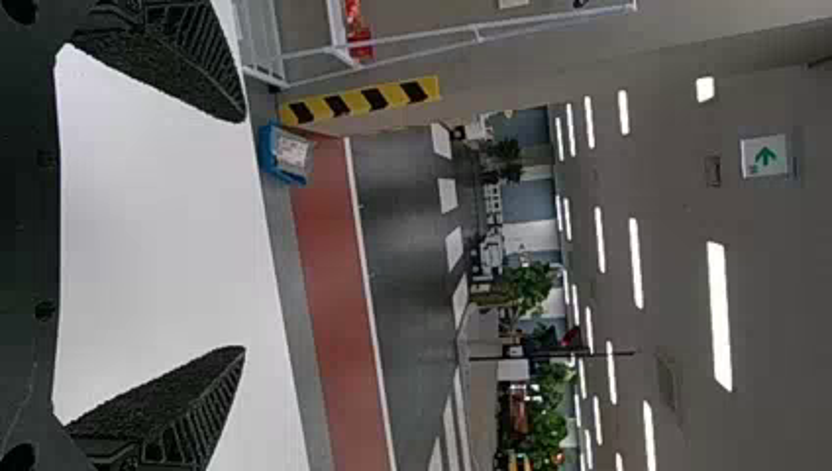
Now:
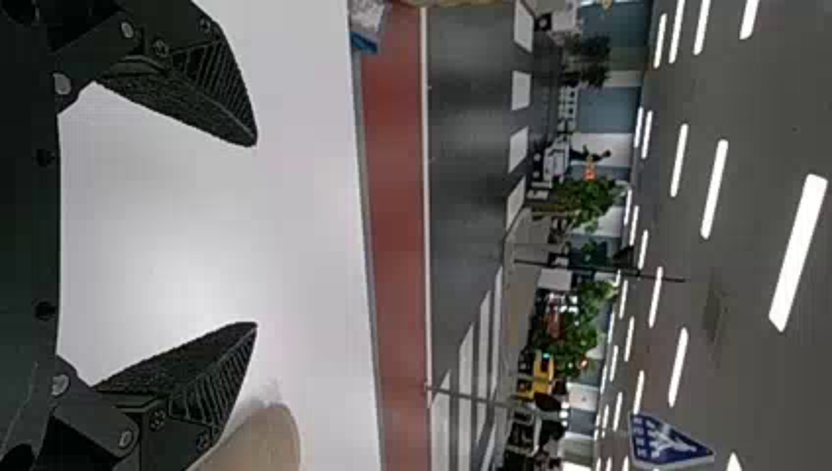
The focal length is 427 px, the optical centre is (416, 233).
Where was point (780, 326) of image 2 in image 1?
[727, 386]
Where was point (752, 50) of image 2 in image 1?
[635, 143]
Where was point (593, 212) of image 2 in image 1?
[535, 298]
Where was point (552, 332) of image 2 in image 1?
[521, 428]
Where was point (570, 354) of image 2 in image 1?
[543, 448]
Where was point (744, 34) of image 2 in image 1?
[625, 131]
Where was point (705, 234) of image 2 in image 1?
[639, 304]
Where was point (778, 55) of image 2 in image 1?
[654, 146]
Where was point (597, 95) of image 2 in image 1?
[517, 188]
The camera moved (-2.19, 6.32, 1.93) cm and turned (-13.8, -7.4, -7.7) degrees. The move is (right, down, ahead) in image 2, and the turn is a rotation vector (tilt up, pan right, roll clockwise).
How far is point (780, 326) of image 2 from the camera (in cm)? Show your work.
In image 1: (727, 386)
Lens distortion: small
Corrected for the turn = (727, 386) rotated by (13.8, 7.4, 7.7) degrees = (776, 332)
Parallax in y = 332 − 326 = 6 px, too small to triangulate
Depth ≈ 342.1 cm
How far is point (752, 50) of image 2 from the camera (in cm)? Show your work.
In image 1: (635, 143)
Lens distortion: small
Corrected for the turn = (635, 143) rotated by (13.8, 7.4, 7.7) degrees = (752, 55)
Parallax in y = 55 − 50 = 5 px, too small to triangulate
Depth ≈ 473.0 cm
